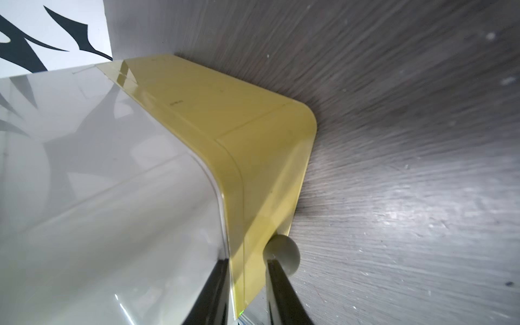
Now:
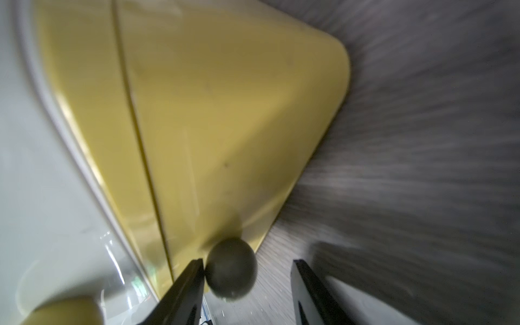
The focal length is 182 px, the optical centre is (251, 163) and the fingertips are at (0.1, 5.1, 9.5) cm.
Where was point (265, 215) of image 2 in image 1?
[289, 211]
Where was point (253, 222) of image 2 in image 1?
[284, 218]
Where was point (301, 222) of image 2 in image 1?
[313, 205]
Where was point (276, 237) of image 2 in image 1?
[298, 222]
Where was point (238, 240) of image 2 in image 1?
[277, 235]
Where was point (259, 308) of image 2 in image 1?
[301, 282]
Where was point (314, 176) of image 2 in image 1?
[313, 174]
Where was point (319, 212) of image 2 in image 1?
[322, 194]
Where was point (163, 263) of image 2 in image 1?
[240, 274]
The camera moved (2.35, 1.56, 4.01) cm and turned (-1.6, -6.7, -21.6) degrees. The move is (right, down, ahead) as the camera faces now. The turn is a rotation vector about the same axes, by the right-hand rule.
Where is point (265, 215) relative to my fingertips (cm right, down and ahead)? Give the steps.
Match in image 1: (289, 211)
Lens distortion: small
Corrected for the turn = (289, 211) rotated by (1.6, 6.7, 21.6) degrees = (291, 222)
Parallax in x = 291 - 265 = 26 px
Pixels from centre = 291 - 251 = 40 px
Depth = (focal length * move right - pixels from centre * move ahead) / parallax = (182 * 2.35 - 40 * 4.01) / 26 = (427.7 - 160.4) / 26 = 267.3 / 26 = 10.3 cm
Right of the camera = (x - centre x) * depth / focal length = (265 - 251) * 10.3 / 182 = 0.8 cm
Down from the camera = (y - centre y) * depth / focal length = (215 - 163) * 10.3 / 182 = 2.9 cm
Offset = (right, down, depth) - fingertips = (0.8, 2.9, 10.3) - (0.1, 5.1, 9.5) = (0.7, -2.2, 0.8) cm
Would the fingertips close on that exact spot? no
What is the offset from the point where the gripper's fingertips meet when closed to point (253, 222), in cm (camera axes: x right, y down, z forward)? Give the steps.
Match in image 1: (284, 218)
Lens distortion: small
Corrected for the turn = (284, 218) rotated by (1.6, 6.7, 21.6) degrees = (283, 226)
Parallax in x = 283 - 253 = 30 px
Pixels from centre = 283 - 251 = 32 px
Depth = (focal length * move right - pixels from centre * move ahead) / parallax = (182 * 2.35 - 32 * 4.01) / 30 = (427.7 - 128.32) / 30 = 299.38 / 30 = 10.0 cm
Right of the camera ≈ 0.1 cm
Down from the camera ≈ 3.0 cm
Offset = (right, down, depth) - fingertips = (0.1, 3.0, 10.0) - (0.1, 5.1, 9.5) = (0.0, -2.1, 0.5) cm
Would the fingertips close on that exact spot? maybe
